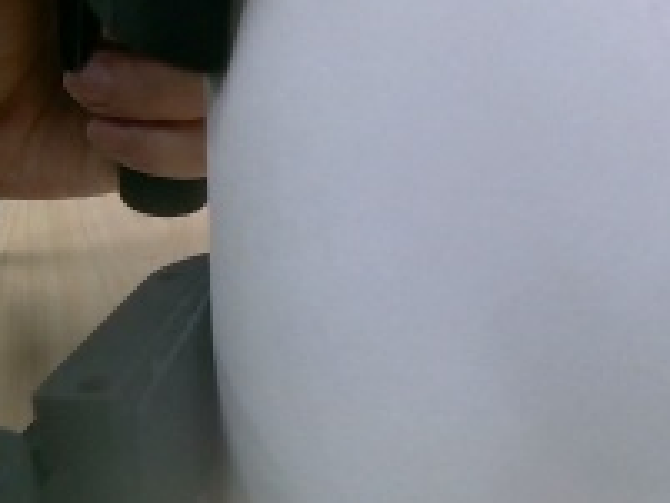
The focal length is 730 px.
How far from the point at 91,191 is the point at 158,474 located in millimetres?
148

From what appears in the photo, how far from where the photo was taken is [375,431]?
75 mm

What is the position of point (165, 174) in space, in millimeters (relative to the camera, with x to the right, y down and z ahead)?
(-39, -18, 174)

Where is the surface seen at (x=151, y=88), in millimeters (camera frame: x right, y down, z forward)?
(-38, -34, 158)

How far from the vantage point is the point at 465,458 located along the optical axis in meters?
0.067

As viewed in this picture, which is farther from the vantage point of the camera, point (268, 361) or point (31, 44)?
point (31, 44)

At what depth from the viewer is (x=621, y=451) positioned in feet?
0.199

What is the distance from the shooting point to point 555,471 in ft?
0.198

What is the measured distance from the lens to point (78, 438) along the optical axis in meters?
0.069

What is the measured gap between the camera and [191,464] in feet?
0.255

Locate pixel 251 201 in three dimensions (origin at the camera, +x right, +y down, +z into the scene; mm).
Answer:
(-8, -5, 75)

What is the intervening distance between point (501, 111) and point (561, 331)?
1.9 centimetres

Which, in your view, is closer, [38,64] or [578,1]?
[578,1]

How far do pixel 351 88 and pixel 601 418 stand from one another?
0.036 meters

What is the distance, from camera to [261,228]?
6.7 centimetres

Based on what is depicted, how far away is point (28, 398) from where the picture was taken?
0.239 m

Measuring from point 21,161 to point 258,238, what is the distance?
0.148 m

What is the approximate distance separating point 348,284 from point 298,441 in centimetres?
1.6

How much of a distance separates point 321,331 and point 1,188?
163mm

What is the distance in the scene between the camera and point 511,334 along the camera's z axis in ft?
0.195
